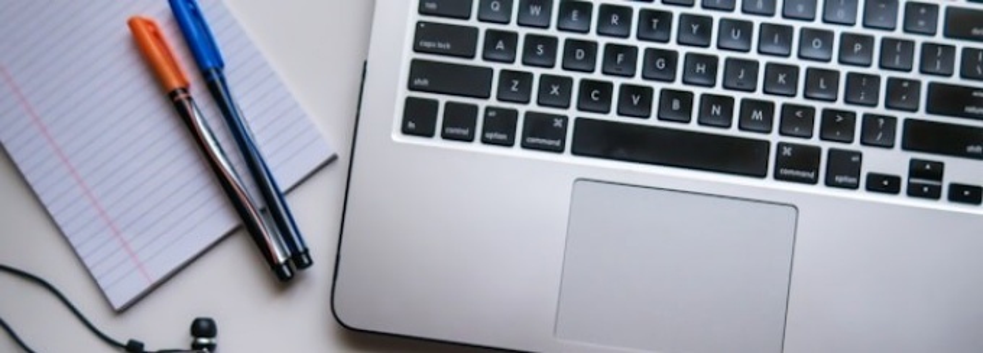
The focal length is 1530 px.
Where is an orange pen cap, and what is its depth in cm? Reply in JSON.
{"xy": [158, 54], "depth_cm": 74.0}
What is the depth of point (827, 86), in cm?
70.8
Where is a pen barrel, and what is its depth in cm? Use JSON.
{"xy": [259, 169], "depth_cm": 73.4}
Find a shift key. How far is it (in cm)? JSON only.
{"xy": [450, 78], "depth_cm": 71.5}
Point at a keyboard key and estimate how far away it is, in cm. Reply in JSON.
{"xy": [671, 148], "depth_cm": 71.1}
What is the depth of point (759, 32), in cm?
71.0
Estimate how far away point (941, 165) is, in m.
0.70
